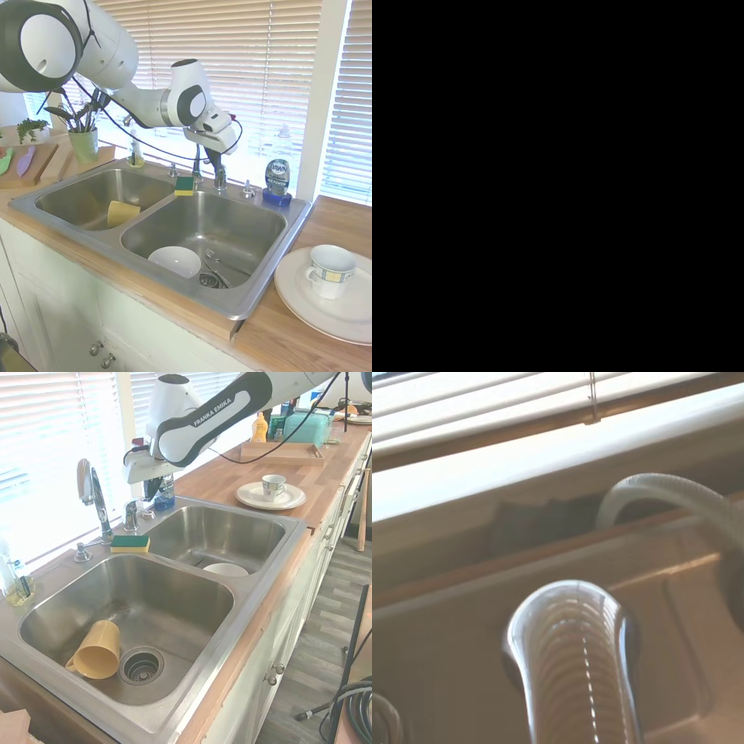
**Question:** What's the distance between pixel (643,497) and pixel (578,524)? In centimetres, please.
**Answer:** 15.5 cm.

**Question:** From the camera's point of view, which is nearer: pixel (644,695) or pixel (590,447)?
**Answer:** Pixel (644,695).

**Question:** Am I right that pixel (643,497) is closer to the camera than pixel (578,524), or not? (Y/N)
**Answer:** Y.

